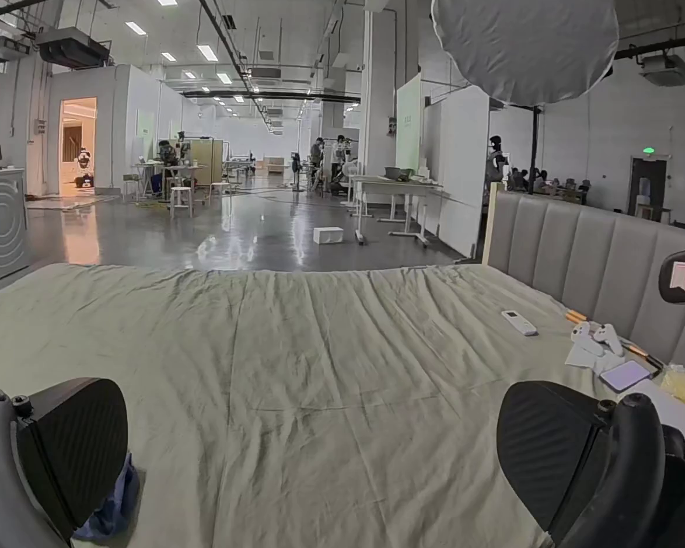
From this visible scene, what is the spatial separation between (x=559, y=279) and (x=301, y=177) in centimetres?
654.9

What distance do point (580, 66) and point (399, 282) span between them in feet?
4.007

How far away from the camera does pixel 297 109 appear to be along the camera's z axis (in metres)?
6.760

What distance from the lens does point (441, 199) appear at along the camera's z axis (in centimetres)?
374.6

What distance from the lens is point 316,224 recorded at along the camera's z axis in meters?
4.622

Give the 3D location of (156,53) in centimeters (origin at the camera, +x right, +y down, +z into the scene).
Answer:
(-423.3, -490.5, 556.2)

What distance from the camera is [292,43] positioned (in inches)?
258.51

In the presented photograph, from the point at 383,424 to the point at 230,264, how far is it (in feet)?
8.534

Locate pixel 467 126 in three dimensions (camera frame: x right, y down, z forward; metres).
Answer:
(1.315, -1.468, 3.040)

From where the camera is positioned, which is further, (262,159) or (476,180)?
(262,159)

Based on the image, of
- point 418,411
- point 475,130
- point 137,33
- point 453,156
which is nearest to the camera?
point 418,411

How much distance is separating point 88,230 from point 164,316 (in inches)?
150.85

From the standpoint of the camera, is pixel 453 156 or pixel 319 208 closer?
pixel 453 156

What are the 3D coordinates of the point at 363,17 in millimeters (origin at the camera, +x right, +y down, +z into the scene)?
(563, -5314, 5545)

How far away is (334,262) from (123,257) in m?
2.042

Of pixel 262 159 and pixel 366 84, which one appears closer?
pixel 366 84

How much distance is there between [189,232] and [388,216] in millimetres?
3113

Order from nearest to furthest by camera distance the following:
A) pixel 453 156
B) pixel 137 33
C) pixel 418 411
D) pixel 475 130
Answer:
pixel 418 411 → pixel 475 130 → pixel 453 156 → pixel 137 33

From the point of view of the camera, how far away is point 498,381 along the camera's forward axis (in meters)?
0.667

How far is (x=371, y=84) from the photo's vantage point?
5.433 m

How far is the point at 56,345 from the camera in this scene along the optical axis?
58.6 cm

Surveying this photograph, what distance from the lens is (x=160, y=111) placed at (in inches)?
237.80

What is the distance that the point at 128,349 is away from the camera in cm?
64.6
